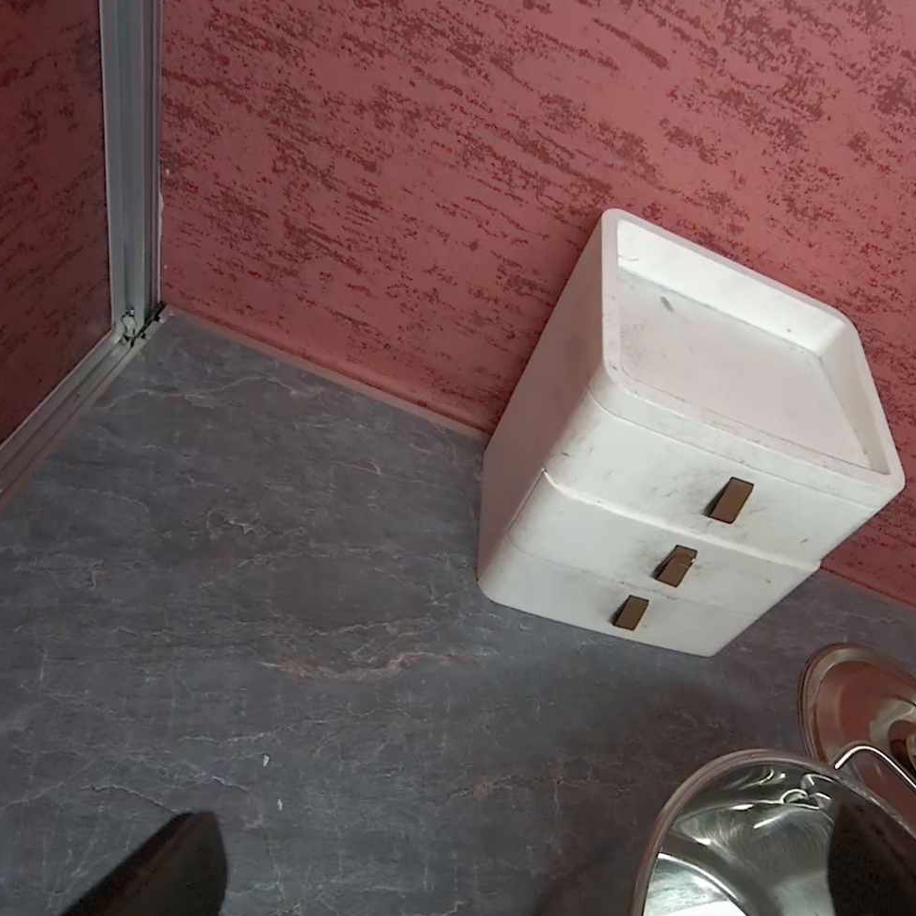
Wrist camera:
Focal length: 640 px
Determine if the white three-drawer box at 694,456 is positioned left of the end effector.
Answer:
No
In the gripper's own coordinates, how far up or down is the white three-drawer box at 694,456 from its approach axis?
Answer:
0.106 metres down
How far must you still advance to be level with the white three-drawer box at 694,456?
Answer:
About 0.354 metres
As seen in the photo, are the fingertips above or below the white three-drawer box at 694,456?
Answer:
Below
